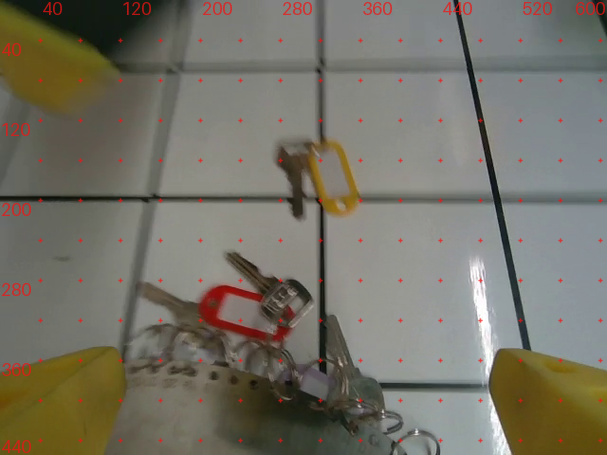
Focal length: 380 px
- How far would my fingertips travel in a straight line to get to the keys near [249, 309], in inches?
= 4.2
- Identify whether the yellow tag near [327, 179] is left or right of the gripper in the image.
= right
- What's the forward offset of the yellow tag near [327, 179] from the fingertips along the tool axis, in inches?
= 5.6
